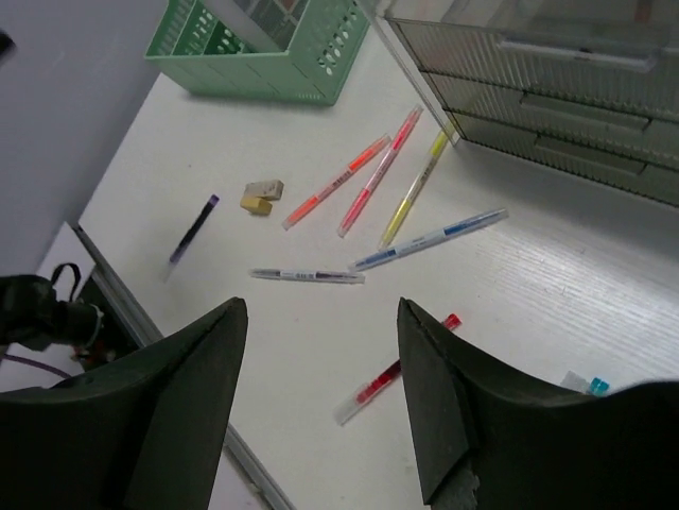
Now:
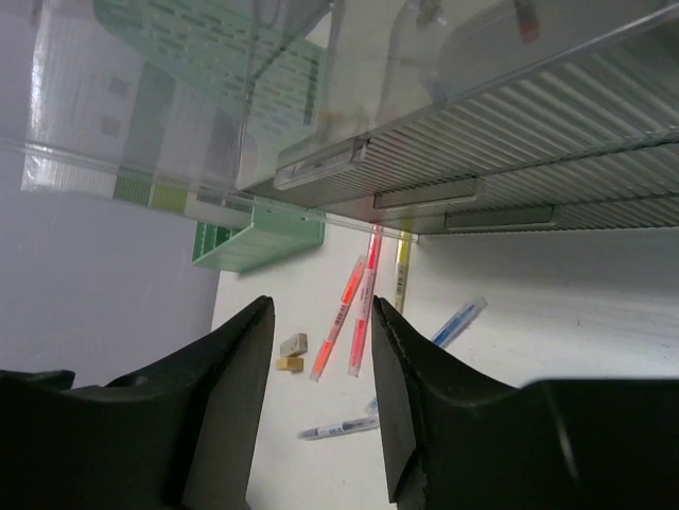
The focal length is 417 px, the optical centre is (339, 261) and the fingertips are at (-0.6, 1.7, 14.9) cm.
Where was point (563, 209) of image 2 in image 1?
[653, 170]
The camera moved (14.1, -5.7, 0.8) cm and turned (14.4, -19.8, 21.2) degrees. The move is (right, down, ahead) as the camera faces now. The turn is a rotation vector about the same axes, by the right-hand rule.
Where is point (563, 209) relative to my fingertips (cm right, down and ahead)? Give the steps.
In image 1: (653, 170)
Lens distortion: small
Corrected for the turn = (653, 170) rotated by (-14.4, 19.8, -21.2) degrees = (865, 88)
Shift in x = 865 - 563 = 302 px
Pixels from centre = 865 - 339 = 526 px
Depth = (focal length * move right - pixels from centre * move ahead) / shift = (417 * 14.1 - 526 * 0.8) / 302 = (5879.7 - 420.8) / 302 = 5458.9 / 302 = 18.1 cm
Right of the camera = (x - centre x) * depth / focal length = (563 - 339) * 18.1 / 417 = 9.7 cm
Down from the camera = (y - centre y) * depth / focal length = (209 - 261) * 18.1 / 417 = -2.3 cm
From the fingertips = (right, down, depth) - fingertips = (9.7, -2.3, 18.1) - (-0.6, 1.7, 14.9) = (10.3, -4.0, 3.2) cm
Would closing now pinch that exact spot? no
